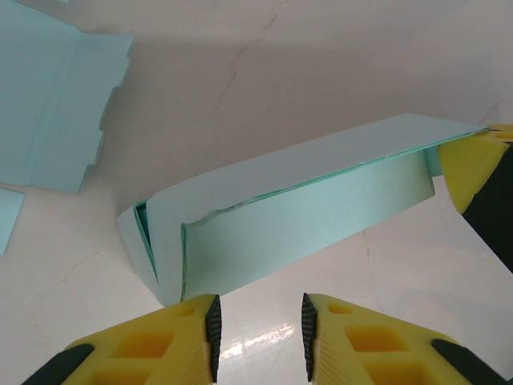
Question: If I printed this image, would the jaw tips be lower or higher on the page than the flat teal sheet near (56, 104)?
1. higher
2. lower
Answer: 2. lower

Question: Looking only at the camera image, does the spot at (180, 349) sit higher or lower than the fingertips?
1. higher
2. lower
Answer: 2. lower

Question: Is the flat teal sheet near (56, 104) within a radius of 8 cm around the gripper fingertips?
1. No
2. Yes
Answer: 1. No

